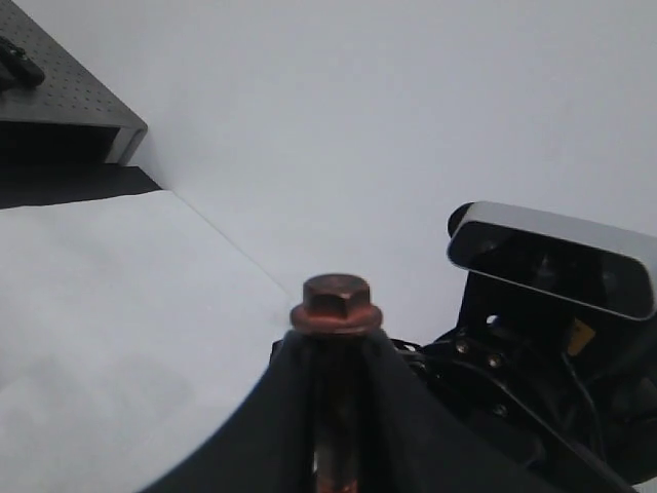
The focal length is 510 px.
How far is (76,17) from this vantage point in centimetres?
81.0

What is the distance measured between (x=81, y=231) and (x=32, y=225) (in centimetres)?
5.5

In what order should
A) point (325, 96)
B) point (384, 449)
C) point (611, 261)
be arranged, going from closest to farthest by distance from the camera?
point (384, 449) < point (611, 261) < point (325, 96)

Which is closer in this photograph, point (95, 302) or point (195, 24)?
point (95, 302)

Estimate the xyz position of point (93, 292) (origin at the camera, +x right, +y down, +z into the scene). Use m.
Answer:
(-0.255, 0.073, 0.553)

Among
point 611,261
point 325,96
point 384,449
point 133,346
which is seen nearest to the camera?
point 384,449

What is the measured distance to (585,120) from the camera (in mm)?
542

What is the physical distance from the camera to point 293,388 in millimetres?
88

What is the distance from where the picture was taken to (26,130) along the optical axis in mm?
628

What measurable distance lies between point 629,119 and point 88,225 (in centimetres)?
62.5

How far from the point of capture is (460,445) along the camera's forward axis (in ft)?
0.233

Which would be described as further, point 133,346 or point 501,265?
point 133,346

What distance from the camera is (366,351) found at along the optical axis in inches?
3.99

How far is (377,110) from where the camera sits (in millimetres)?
632

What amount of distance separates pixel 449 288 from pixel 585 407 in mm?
423

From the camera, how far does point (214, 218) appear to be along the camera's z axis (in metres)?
0.760

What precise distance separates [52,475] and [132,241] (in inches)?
12.88

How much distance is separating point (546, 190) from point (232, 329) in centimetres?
41.1

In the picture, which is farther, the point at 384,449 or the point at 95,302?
the point at 95,302

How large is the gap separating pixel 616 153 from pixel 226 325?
488 mm

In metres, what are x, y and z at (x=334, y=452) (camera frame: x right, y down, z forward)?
(0.001, 0.047, 0.106)

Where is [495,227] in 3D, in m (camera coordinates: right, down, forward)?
(0.067, 0.001, 0.206)

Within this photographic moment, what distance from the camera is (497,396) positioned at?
0.633 ft
